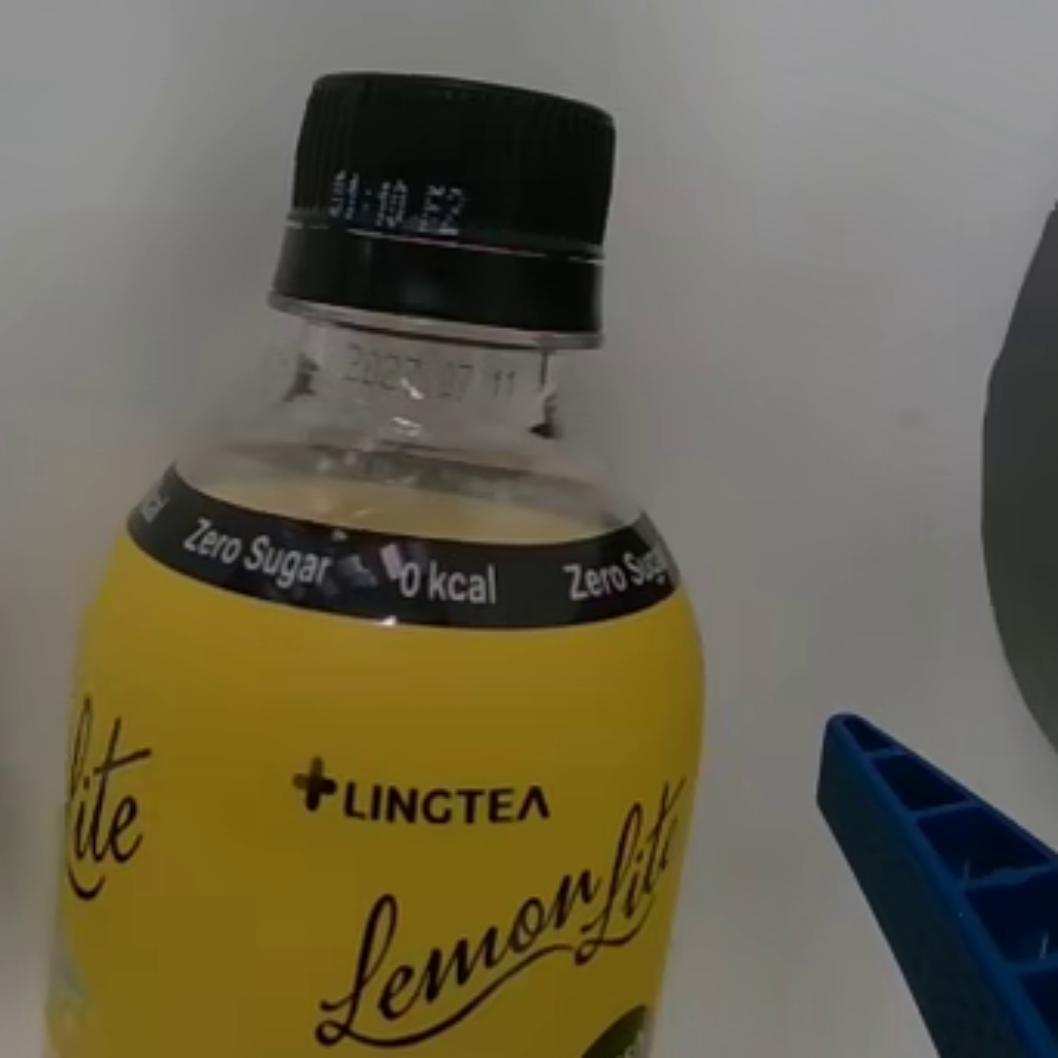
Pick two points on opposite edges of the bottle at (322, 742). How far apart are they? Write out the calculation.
Real size ≈ 5.7 cm
Edge pixels: (73, 724), (696, 771)
Size in the image = sqrt((696 - 73)^2 + (771 - 724)^2) = 625 px
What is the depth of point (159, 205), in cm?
14.1
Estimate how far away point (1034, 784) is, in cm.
20.4
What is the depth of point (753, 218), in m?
0.17
